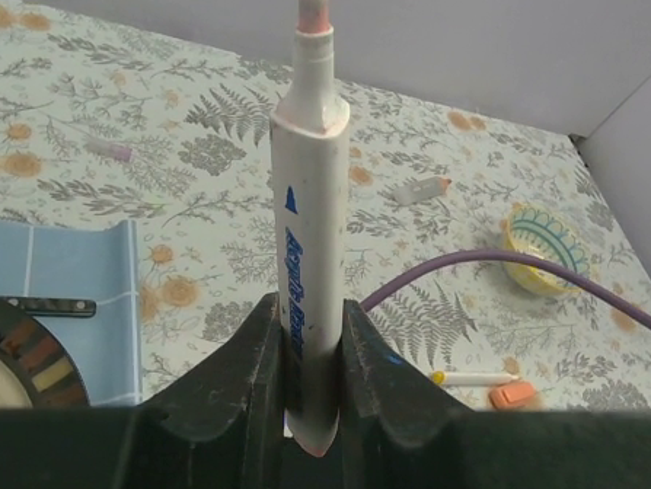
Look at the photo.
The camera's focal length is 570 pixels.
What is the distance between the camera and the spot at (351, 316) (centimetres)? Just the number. 12.5
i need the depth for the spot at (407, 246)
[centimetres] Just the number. 64.2
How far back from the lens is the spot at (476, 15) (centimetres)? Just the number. 75.8
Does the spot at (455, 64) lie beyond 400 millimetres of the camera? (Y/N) Y.
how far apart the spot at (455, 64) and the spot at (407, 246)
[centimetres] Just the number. 32.9
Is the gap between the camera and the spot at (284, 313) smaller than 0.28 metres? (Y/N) Y.
